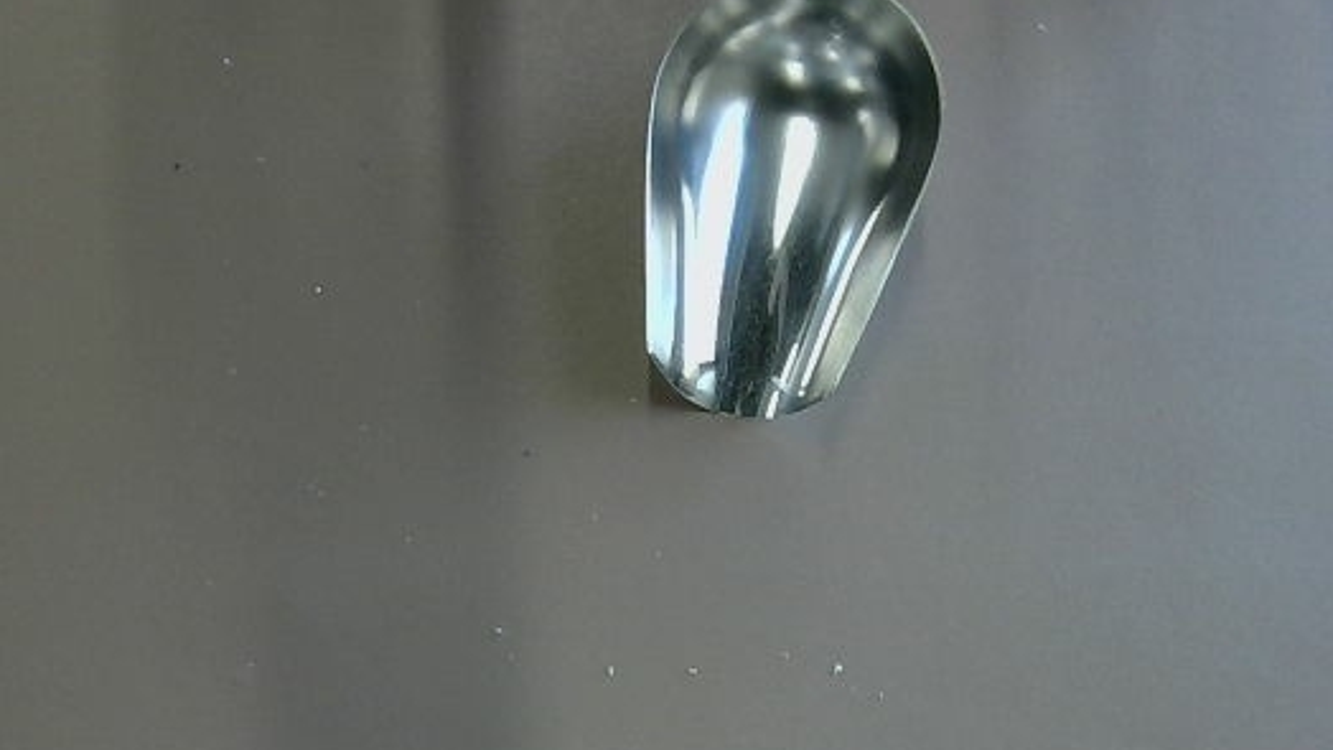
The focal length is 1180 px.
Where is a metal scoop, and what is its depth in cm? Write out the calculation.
Location: (800, 102)
Edge pixels: (649, 155), (932, 155)
Size in pixels = 932 − 649 = 283 px
Physical size ≈ 9.4 cm
Depth = focal length × physical size ÷ size in pixels = 1180 × 9.4 ÷ 283 = 39.2 cm
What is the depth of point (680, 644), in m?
0.417
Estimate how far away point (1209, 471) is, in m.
0.417
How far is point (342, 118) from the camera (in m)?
0.430
